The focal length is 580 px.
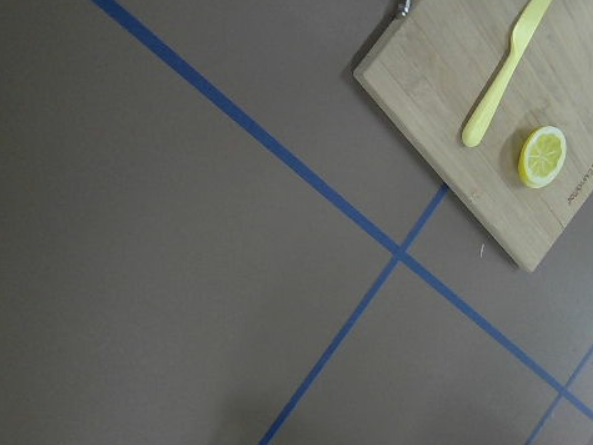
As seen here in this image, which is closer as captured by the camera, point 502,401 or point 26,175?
point 26,175

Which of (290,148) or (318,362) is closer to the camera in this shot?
(290,148)

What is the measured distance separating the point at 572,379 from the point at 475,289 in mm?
270

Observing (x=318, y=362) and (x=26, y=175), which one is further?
(x=318, y=362)

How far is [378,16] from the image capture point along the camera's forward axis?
47.8 centimetres

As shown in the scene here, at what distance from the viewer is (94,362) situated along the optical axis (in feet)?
1.480

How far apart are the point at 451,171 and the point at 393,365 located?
0.214 m

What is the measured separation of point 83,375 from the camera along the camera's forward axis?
451mm

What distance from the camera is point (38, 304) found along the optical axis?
419 mm

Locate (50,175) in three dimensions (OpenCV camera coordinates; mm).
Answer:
(-167, -32, 397)

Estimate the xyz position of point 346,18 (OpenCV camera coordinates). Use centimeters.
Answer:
(4.0, -16.4, 46.5)

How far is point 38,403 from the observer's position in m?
0.440

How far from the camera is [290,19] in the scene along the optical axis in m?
0.443

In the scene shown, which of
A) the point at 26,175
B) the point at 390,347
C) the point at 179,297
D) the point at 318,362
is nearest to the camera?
the point at 26,175

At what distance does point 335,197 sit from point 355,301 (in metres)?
0.110

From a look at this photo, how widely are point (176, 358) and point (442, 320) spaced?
11.51 inches

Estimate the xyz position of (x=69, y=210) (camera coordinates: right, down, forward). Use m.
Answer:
(-0.159, -0.009, 0.410)

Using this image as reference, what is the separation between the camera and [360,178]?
0.517 meters

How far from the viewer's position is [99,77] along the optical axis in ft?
1.290

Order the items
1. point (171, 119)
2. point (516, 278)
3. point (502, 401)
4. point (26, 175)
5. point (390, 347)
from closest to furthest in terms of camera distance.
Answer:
point (26, 175)
point (171, 119)
point (390, 347)
point (516, 278)
point (502, 401)

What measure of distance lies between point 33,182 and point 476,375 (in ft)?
1.720

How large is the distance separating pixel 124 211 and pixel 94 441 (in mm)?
194

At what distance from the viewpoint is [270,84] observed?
451 millimetres
